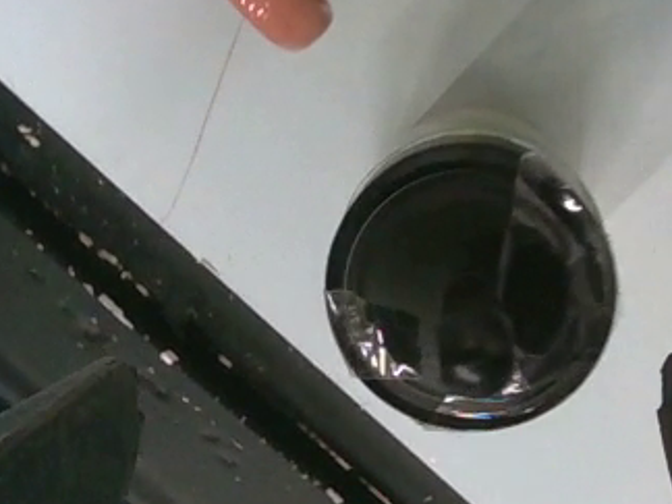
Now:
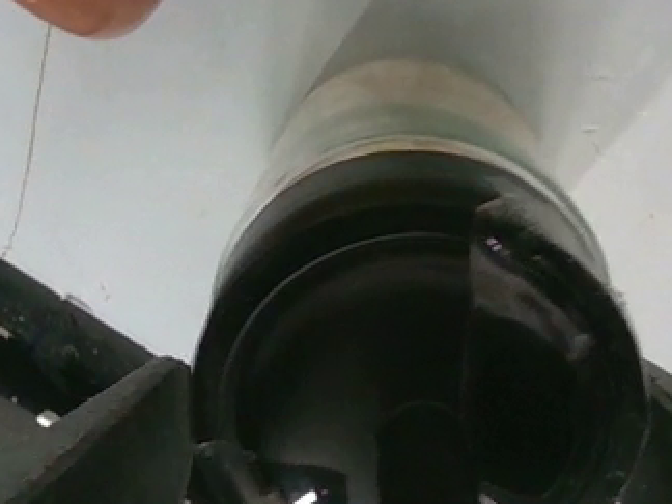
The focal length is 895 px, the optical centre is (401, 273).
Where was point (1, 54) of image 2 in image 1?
[190, 75]
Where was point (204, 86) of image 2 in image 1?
[330, 113]
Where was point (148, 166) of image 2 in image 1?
[279, 168]
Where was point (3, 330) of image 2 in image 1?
[143, 289]
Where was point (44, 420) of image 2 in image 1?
[166, 357]
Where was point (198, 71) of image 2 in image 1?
[327, 102]
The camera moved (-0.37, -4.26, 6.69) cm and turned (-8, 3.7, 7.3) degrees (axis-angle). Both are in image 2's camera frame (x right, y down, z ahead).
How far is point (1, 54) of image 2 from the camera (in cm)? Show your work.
Same point in image 1: (190, 75)
Lens distortion: small
Corrected for the turn = (190, 75) rotated by (8, -3.7, -7.3) degrees = (85, -31)
Parallax in y = -31 - 54 = -85 px
Pixels from centre = -31 - 273 = -304 px
Depth = (focal length * move down - pixels from centre * move ahead) / parallax = (895 * (-4.26) - (-304) * 6.69) / (-85) = (-3812.7 - (-2033.76)) / (-85) = -1778.94 / (-85) = 20.9 cm
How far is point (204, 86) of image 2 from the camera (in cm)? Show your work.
Same point in image 1: (330, 113)
Lens distortion: small
Corrected for the turn = (330, 113) rotated by (8, -3.7, -7.3) degrees = (239, -7)
Parallax in y = -7 - 86 = -93 px
Pixels from centre = -7 - 273 = -280 px
Depth = (focal length * move down - pixels from centre * move ahead) / parallax = (895 * (-4.26) - (-280) * 6.69) / (-93) = (-3812.7 - (-1873.2)) / (-93) = -1939.5 / (-93) = 20.9 cm
